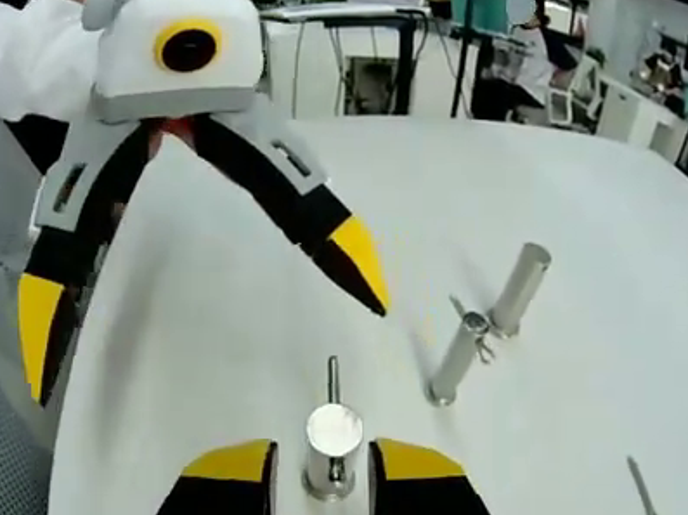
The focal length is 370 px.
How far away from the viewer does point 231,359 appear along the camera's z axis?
20.2 cm

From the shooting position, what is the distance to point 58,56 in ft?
0.509

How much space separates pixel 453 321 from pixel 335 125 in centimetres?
36.3

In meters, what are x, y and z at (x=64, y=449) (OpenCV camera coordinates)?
(-0.152, 0.106, 0.139)

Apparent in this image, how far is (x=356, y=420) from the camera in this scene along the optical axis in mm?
113

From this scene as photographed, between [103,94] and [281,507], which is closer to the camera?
[103,94]

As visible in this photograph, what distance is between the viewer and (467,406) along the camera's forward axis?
18.7cm

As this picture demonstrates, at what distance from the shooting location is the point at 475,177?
1.333ft

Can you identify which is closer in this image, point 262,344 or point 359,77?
point 262,344

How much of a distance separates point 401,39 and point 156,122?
770mm

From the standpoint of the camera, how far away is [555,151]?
1.715 feet

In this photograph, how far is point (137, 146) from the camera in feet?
0.495

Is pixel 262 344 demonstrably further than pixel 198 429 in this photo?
Yes

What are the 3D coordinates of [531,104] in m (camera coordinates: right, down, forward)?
(1.236, -0.996, 2.032)

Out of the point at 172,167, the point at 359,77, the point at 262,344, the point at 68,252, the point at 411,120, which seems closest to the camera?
the point at 68,252

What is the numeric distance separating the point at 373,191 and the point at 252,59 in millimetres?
230

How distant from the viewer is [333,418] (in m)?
0.114

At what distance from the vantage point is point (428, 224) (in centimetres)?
32.2

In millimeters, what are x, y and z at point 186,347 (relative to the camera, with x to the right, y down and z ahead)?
(-96, 55, 206)

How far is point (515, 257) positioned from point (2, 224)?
1.350ft

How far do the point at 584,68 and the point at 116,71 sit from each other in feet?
10.851

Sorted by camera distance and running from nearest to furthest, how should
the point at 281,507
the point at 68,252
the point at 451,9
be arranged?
the point at 68,252, the point at 281,507, the point at 451,9

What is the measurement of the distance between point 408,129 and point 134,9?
0.456 metres
